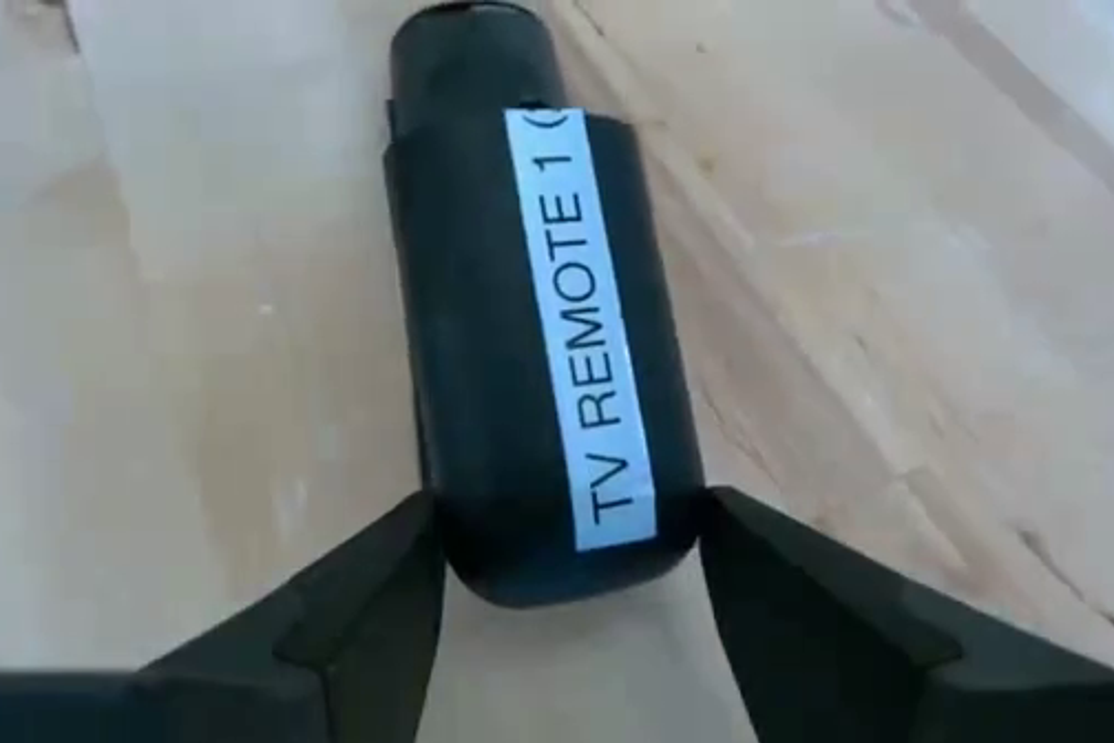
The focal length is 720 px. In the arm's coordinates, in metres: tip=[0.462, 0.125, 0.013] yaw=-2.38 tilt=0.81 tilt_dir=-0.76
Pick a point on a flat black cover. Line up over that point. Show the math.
Flat black cover: at (542, 312)
Spot straight below the gripper: (582, 521)
Offset right in the picture ≈ -0.006 m
Offset up in the picture ≈ 0.023 m
Picture right, in the arm's axes = (cos(yaw), sin(yaw)) = (cos(-2.38), sin(-2.38)) = (-0.724, -0.690)
Picture up, in the arm's axes = (-sin(yaw), cos(yaw)) = (0.690, -0.724)
Move = offset right × picture right + offset up × picture up = -0.006 × (-0.724, -0.690) + 0.023 × (0.690, -0.724) = (0.020, -0.013) m
Target = tip + move = (0.462, 0.125) + (0.020, -0.013) = (0.482, 0.112) m
Distance to move = √(0.020² + (-0.013)²) = 0.024 m
Lined up before the move (within 0.02 m)? 0.024 ≥ 0.02, so no
